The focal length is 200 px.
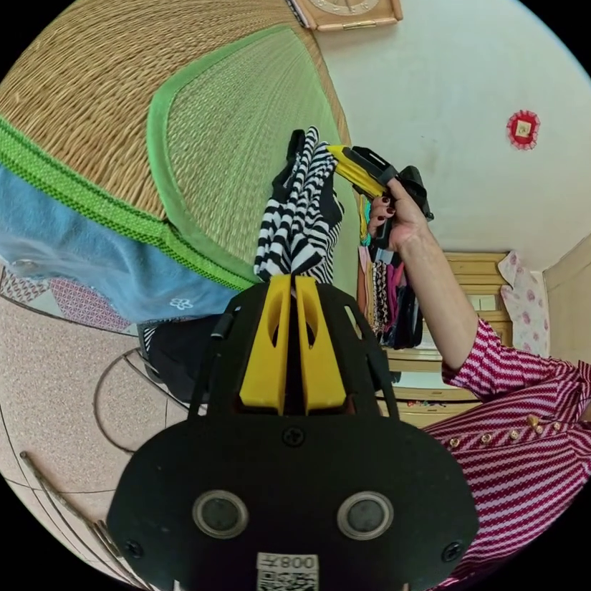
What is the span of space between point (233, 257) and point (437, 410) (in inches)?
91.04

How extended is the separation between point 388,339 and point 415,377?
0.754m

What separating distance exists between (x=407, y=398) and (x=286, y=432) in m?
2.196

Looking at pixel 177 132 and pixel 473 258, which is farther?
pixel 473 258

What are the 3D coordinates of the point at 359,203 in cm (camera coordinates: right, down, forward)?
(44.7, -63.3, 126.4)

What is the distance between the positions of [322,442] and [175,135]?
0.646 ft

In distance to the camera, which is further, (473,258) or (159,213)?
(473,258)

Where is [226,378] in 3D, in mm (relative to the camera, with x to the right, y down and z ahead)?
(-25, 31, 68)

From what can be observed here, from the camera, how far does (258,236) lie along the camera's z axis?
0.219m

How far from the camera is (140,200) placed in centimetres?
9.3

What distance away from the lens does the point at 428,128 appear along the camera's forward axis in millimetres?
743

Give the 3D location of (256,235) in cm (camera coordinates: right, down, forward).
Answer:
(-4.4, -6.7, 21.5)

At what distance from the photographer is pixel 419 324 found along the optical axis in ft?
4.581

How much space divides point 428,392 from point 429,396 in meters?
0.037

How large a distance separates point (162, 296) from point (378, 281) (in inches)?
43.08

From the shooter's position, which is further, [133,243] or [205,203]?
[205,203]

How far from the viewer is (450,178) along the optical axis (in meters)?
1.024

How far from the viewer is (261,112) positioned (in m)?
0.213

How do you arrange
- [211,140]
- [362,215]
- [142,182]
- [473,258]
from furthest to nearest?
[473,258] > [362,215] > [211,140] > [142,182]

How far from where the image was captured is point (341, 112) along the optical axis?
74.3 centimetres

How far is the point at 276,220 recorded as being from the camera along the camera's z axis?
8.85 inches

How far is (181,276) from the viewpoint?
149 mm

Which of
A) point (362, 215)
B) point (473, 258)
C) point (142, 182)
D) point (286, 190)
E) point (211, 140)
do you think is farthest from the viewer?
point (473, 258)
